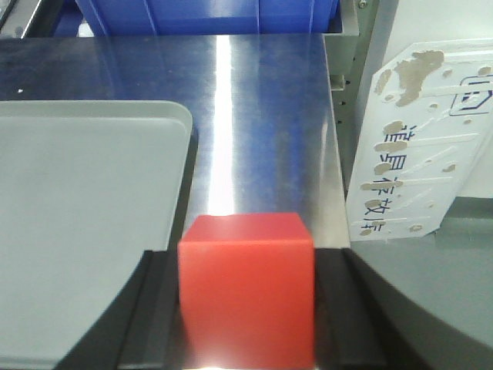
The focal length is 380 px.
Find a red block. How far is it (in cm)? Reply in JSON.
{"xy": [246, 301], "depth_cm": 9.4}
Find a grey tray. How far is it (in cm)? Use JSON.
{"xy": [93, 111], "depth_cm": 38.7}
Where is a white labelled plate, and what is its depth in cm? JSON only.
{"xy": [415, 147], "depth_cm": 87.4}
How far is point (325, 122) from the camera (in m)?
0.380
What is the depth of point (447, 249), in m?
1.109
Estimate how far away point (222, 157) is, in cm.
35.8
